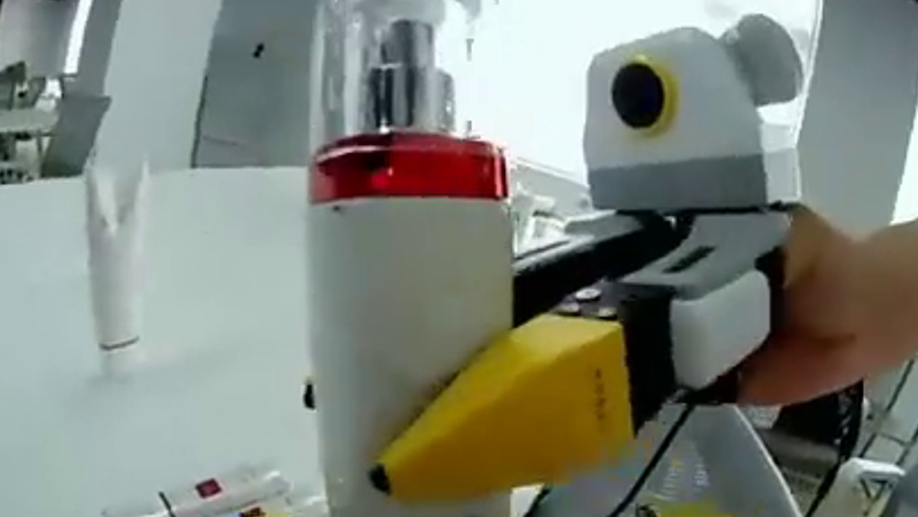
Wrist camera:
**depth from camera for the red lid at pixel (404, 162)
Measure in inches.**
3.2 inches

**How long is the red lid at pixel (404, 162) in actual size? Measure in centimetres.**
3.7 centimetres

